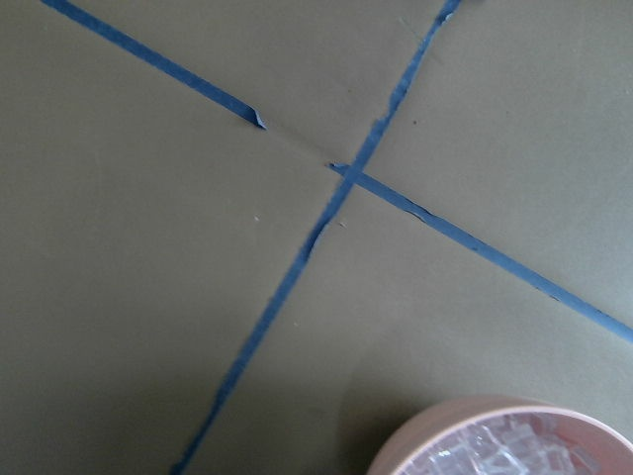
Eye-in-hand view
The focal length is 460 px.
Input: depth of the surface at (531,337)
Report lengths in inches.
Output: About 14.3 in.
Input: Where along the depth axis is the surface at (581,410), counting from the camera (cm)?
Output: About 37.0 cm.
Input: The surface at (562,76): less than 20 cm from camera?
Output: Nope.
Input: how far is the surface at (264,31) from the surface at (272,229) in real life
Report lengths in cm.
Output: About 14.5 cm.
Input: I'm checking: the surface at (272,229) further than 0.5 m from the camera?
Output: Nope.
